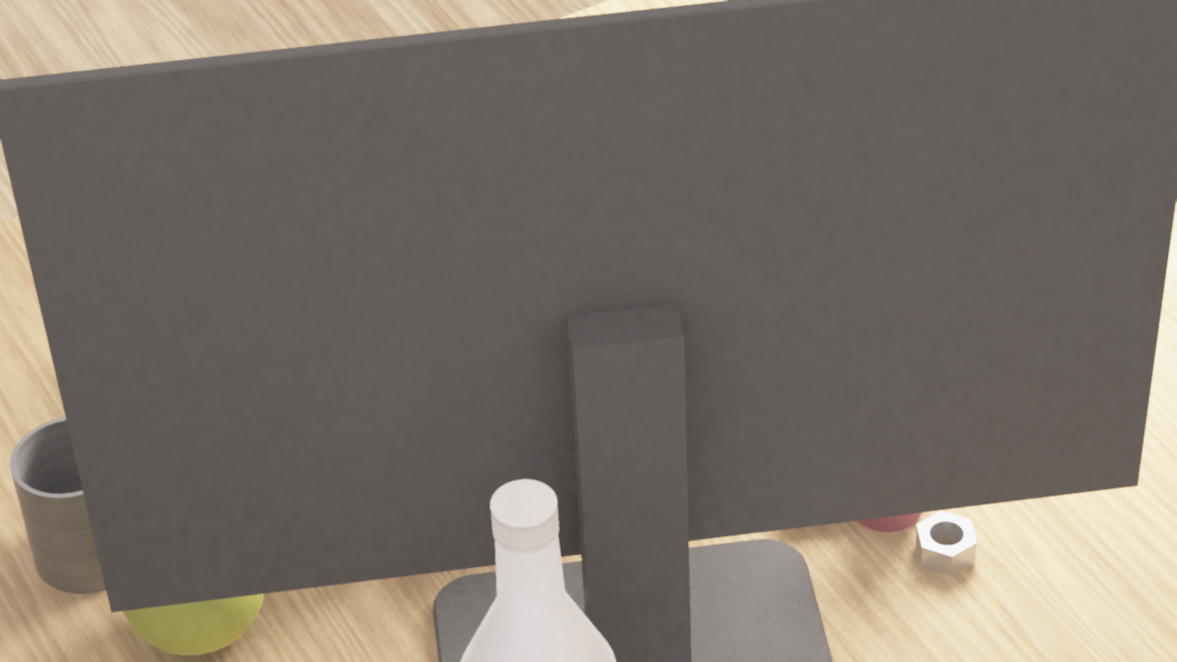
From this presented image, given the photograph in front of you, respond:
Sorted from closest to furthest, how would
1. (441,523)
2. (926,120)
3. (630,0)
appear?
(926,120) → (441,523) → (630,0)

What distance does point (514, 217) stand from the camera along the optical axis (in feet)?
4.231

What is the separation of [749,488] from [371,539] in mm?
203

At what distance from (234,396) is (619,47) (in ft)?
0.897

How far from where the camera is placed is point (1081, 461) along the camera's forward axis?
1452 mm

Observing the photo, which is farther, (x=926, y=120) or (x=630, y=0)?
(x=630, y=0)

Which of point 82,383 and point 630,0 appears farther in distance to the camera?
point 630,0

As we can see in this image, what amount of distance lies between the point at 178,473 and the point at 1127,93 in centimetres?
50.9

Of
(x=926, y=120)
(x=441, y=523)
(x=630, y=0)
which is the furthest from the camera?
(x=630, y=0)

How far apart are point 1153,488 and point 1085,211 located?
0.336 meters

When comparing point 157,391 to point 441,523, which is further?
point 441,523

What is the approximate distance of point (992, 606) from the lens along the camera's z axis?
1.553 m

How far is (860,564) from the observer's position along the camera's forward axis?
5.191 ft

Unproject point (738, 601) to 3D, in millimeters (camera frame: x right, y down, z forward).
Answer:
(87, 156, 1551)

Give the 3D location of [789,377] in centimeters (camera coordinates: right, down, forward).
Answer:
(10.3, 2.4, 138.3)

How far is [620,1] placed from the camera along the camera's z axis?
2020mm

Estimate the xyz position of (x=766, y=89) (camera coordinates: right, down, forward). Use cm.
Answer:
(8.3, -11.3, 125.9)

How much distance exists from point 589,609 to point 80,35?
187.2 centimetres

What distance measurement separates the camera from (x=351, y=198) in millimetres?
1269

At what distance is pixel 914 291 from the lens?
53.34 inches

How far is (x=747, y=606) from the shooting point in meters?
1.548

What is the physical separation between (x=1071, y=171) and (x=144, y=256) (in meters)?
0.450

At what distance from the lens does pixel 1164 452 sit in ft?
5.383
